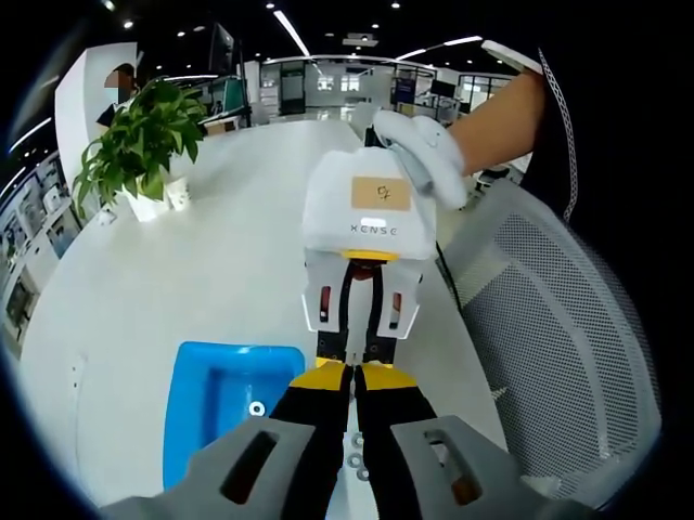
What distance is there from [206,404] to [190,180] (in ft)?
2.325

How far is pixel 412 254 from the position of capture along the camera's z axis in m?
0.101

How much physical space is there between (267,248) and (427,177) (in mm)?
295

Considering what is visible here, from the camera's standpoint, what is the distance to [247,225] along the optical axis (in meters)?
0.384

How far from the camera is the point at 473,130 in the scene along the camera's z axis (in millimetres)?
174

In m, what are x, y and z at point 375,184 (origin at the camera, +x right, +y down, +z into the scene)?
(0.010, -0.033, 0.095)

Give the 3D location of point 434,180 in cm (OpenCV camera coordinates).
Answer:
(3.8, -3.8, 9.7)

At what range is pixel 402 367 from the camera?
0.213 m

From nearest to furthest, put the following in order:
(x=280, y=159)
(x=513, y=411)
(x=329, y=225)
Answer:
(x=329, y=225), (x=513, y=411), (x=280, y=159)

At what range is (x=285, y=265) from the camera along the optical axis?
1.031 feet

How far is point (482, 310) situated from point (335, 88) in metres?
5.727

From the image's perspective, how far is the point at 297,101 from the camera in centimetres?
437.2

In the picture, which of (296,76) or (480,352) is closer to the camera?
(480,352)

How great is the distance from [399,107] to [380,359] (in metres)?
5.680

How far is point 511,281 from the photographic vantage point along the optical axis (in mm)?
245

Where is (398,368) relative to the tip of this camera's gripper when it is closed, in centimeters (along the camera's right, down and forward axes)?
(4.4, 5.1, 9.7)

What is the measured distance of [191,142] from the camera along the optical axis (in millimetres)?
394

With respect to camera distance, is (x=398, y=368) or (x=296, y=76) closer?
(x=398, y=368)

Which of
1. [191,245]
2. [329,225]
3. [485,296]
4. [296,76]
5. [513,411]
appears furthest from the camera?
[296,76]

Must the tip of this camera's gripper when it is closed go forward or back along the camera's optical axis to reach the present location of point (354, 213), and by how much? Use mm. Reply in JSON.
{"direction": "back", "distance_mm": 21}

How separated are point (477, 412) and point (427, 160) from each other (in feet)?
0.758

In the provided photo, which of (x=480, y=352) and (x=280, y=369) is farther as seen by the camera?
(x=480, y=352)

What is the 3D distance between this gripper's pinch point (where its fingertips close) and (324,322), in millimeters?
55

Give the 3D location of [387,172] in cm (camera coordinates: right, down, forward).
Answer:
(1.6, -4.0, 9.6)

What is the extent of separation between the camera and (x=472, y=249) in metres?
0.300

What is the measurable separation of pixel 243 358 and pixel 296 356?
0.169ft

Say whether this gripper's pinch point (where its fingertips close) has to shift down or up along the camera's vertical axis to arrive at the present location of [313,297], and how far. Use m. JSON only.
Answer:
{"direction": "up", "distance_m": 0.033}
